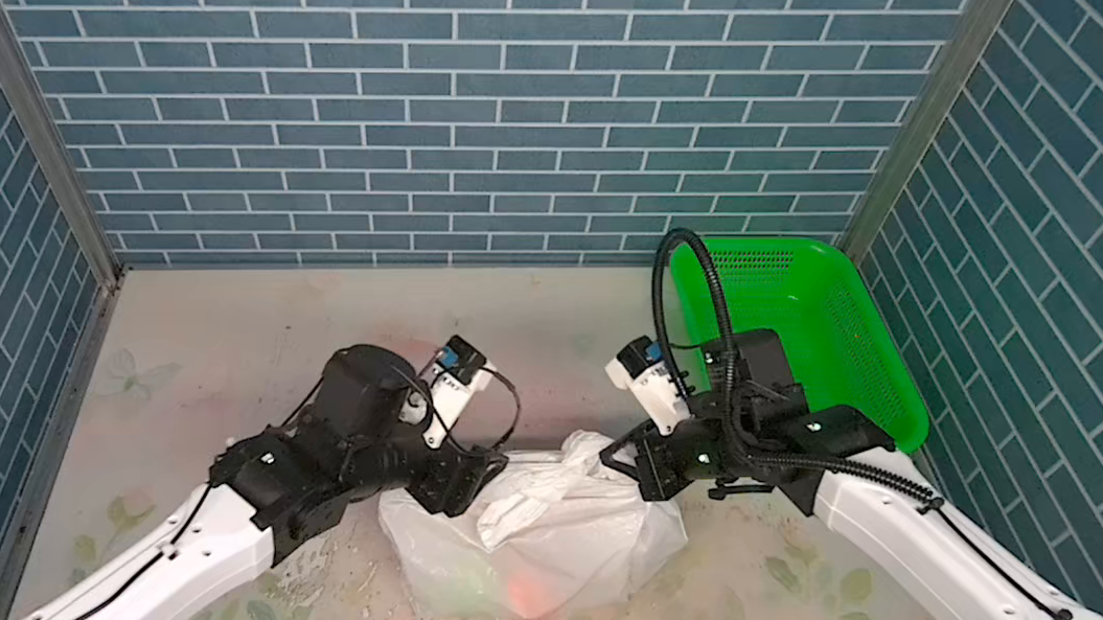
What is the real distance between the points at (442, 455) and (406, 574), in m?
0.228
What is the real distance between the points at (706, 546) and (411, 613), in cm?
36.6
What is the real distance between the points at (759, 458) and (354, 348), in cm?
33.0
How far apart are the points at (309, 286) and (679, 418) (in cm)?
67.9
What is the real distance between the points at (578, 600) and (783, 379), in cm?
34.7
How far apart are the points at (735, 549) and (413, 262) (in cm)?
65.4
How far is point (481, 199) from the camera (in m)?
1.173
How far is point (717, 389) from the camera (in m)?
0.675
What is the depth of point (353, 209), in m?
1.192
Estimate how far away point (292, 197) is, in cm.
118.6
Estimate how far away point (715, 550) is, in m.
0.941
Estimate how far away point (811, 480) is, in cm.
57.2
